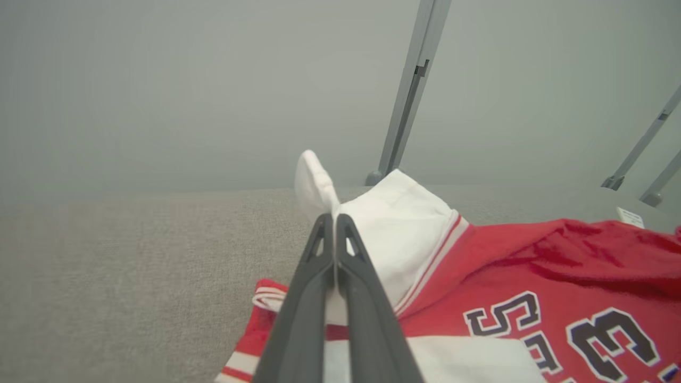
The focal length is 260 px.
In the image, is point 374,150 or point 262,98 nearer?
point 262,98

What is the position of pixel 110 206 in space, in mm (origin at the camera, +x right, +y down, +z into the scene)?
(-226, 5, 247)

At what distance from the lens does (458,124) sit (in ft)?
2.181

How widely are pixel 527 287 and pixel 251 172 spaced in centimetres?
51.8

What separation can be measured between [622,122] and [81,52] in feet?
4.634

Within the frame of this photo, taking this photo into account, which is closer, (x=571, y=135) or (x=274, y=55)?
(x=274, y=55)

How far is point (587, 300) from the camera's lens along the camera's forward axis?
21.3 centimetres

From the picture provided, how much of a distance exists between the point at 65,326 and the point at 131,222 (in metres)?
0.106

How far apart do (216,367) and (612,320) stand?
0.295 metres

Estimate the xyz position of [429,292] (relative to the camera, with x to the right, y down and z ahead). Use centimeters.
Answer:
(6.1, 6.2, 17.7)

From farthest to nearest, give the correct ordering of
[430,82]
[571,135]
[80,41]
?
[571,135] > [430,82] > [80,41]

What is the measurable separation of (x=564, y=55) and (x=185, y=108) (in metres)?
0.882

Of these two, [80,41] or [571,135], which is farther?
[571,135]

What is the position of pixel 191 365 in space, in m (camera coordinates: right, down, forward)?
(-0.083, 0.090, 0.139)

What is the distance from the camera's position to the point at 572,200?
0.429m

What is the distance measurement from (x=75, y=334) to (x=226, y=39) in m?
0.452

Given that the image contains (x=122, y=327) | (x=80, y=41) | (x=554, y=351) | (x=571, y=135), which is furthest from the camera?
(x=571, y=135)

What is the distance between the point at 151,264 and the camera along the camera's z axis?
0.193 m

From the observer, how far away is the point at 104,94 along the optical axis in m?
0.414

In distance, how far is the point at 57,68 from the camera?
375mm

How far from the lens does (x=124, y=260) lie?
19.3cm

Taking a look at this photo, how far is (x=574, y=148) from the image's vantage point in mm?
828

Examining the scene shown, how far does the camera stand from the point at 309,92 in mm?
513
